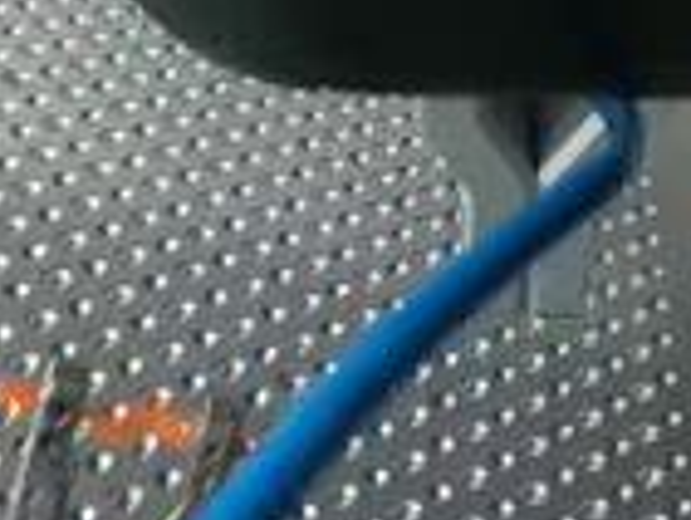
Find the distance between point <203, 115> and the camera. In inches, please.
From where the picture was taken, point <203, 115> is about 22.5 inches away.
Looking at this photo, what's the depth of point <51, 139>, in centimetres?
Seen from the camera, point <51, 139> lies at a depth of 53.4 centimetres.
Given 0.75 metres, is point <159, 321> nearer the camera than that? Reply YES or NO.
YES
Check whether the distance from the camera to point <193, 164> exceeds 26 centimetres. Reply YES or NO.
YES
